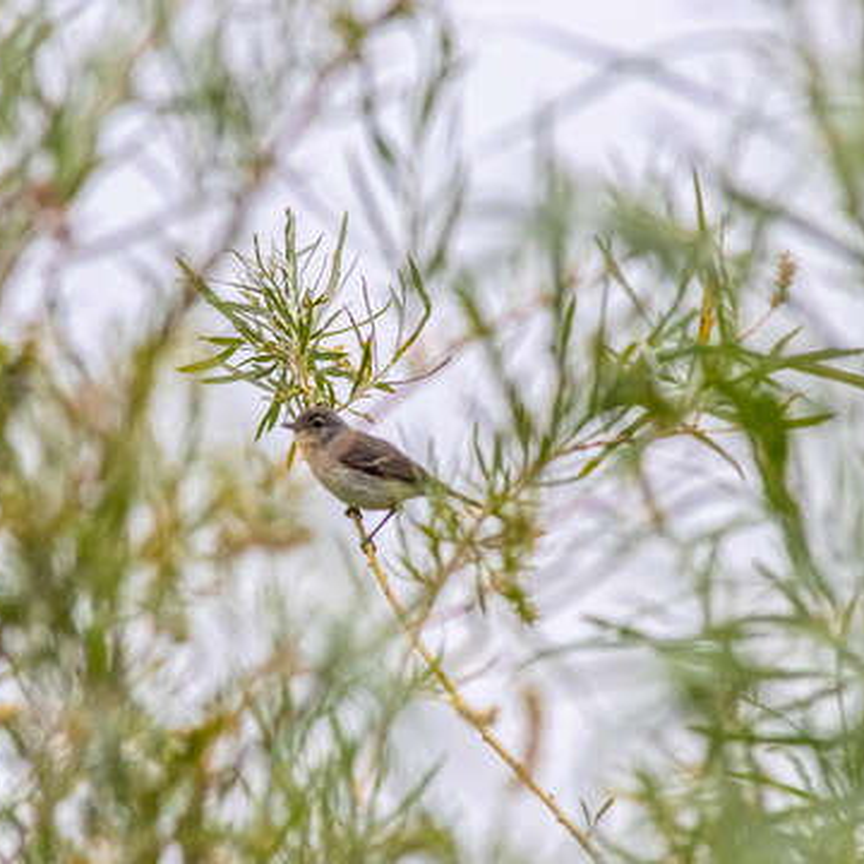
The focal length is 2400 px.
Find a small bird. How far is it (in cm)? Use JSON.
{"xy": [358, 464], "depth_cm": 148.4}
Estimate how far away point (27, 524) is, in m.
0.802
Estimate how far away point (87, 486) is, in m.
0.822
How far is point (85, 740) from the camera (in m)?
0.765
